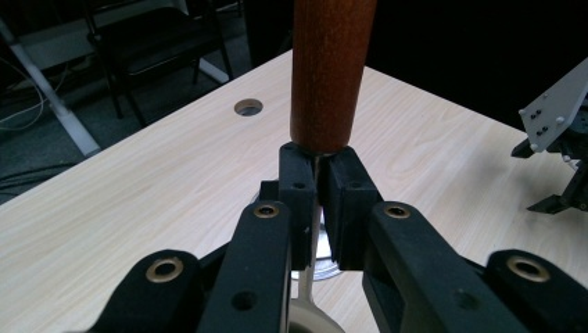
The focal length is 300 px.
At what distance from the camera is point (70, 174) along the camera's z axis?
1.381 ft

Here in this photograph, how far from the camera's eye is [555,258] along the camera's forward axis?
33.5cm

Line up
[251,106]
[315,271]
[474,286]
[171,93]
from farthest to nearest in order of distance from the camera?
[171,93] > [251,106] > [315,271] > [474,286]

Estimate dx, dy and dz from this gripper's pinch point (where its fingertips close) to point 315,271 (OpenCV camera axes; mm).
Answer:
(13, 110, 212)

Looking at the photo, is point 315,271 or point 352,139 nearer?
point 315,271

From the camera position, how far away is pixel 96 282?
12.57 inches

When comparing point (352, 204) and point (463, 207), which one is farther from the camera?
point (463, 207)

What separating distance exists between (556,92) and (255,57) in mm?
1473

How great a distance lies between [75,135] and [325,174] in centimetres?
159.9

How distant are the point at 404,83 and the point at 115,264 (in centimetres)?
53.6

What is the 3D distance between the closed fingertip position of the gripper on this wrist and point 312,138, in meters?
0.021

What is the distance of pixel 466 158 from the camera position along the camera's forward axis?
43.7cm

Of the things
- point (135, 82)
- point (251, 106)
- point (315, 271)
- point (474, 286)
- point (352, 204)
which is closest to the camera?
point (474, 286)

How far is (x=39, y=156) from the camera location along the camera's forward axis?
1.314 m

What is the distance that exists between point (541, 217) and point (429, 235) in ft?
1.362

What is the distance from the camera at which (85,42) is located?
1.368 meters

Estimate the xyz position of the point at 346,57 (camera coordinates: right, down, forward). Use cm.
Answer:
(1.4, -2.9, 7.9)

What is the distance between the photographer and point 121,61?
102.2 centimetres

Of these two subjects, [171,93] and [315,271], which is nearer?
[315,271]

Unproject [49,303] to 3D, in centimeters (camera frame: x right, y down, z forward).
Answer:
(-25.0, 13.9, 30.5)

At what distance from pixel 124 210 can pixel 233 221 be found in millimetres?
143

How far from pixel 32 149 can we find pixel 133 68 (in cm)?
75.3

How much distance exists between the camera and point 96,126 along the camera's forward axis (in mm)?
1431

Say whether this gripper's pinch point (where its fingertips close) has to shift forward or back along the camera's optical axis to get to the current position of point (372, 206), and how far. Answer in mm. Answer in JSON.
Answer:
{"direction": "back", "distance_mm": 31}

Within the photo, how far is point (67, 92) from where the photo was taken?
162.4cm

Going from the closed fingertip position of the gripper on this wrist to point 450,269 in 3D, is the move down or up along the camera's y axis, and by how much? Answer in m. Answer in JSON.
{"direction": "down", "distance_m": 0.018}

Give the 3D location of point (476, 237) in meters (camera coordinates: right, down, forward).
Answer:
(0.215, 0.084, 0.353)
